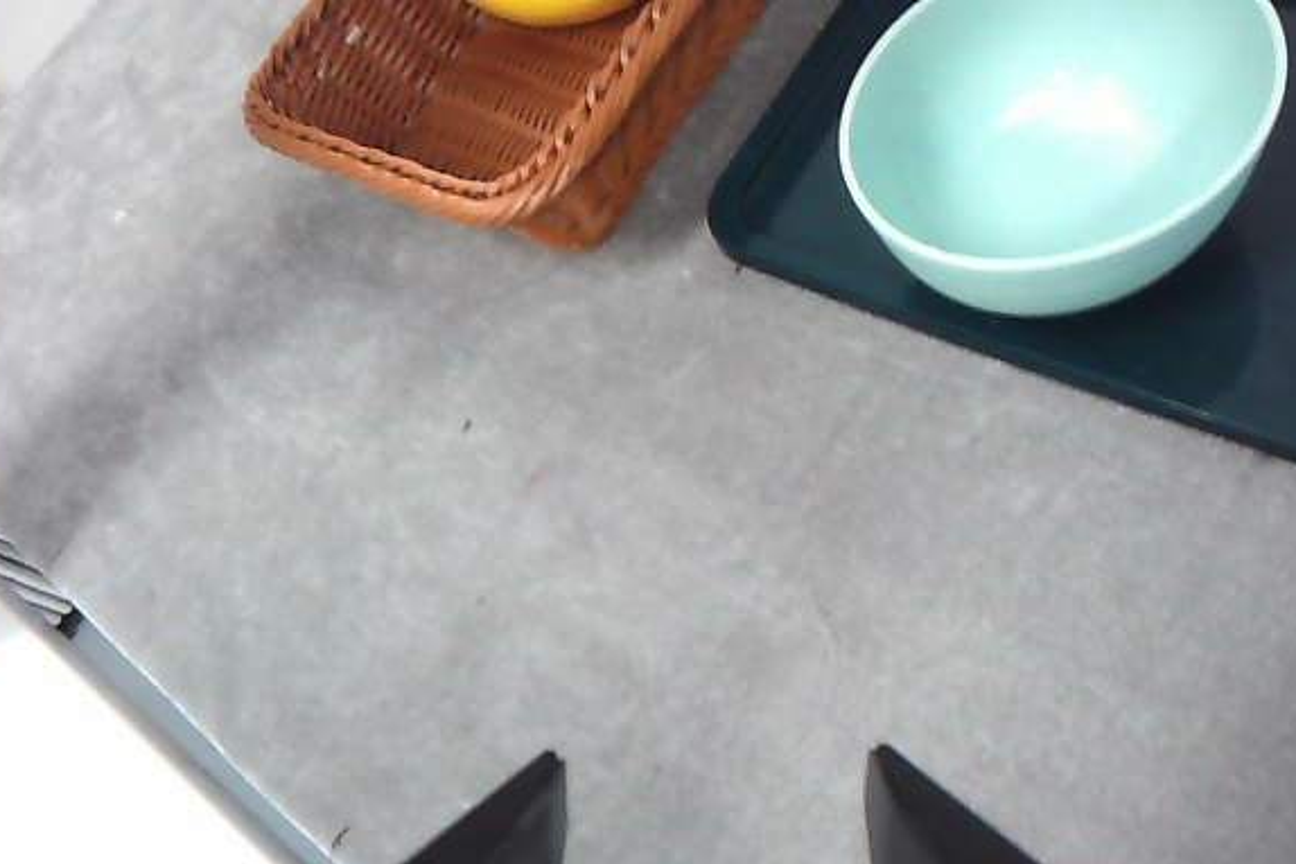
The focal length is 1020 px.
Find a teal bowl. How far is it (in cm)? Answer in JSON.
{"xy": [1041, 152], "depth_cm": 35.2}
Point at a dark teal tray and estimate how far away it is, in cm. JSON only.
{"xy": [1272, 344], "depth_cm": 29.8}
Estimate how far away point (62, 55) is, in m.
0.662
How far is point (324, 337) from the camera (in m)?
0.456
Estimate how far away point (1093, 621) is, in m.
0.288
